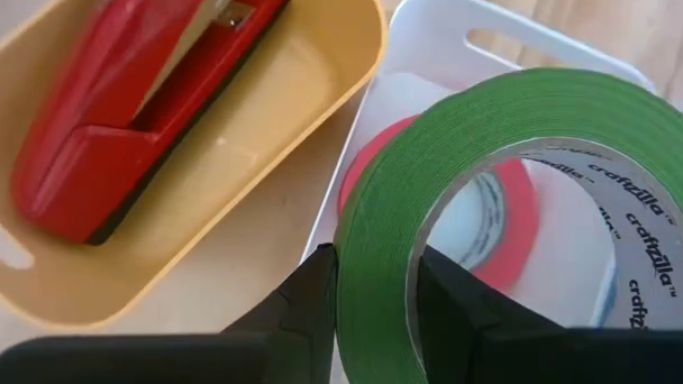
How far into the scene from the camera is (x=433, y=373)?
0.269 ft

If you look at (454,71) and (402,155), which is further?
(454,71)

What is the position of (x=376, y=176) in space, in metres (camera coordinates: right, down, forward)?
(0.009, -0.004, 0.089)

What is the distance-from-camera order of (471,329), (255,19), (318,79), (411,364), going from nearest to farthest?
(471,329) → (411,364) → (255,19) → (318,79)

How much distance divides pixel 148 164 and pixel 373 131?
0.437 feet

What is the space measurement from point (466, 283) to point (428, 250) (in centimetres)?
2.1

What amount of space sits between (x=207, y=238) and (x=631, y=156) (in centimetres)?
20.9

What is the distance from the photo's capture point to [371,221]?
0.291 ft

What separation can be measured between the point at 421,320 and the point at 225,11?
0.20 m

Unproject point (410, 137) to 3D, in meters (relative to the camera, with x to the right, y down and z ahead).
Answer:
(0.017, -0.013, 0.090)

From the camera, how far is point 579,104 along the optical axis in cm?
9.4

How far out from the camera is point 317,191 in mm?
233

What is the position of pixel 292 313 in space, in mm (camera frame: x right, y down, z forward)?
(-9, 21, 63)

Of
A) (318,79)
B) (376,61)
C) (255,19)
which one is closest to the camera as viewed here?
(376,61)

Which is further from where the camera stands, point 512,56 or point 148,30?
point 512,56

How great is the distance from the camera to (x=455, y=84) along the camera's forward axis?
0.24 metres

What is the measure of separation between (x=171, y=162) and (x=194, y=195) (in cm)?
2.5

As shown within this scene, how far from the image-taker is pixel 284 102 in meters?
0.23

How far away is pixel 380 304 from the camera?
88 millimetres

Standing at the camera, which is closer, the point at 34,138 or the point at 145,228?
the point at 34,138

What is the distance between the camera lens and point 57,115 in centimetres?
16.5

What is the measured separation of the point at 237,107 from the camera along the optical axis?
22.7 centimetres

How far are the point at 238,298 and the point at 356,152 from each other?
11.8cm
